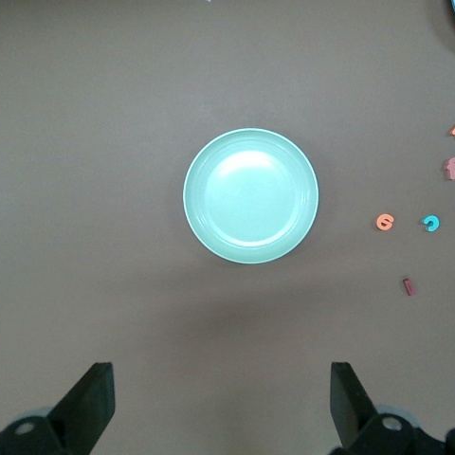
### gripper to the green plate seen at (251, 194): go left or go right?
Right.

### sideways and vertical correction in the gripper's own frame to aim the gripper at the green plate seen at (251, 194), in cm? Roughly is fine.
Right by 2 cm and up by 8 cm.

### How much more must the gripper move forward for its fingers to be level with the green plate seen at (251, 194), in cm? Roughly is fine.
40 cm.

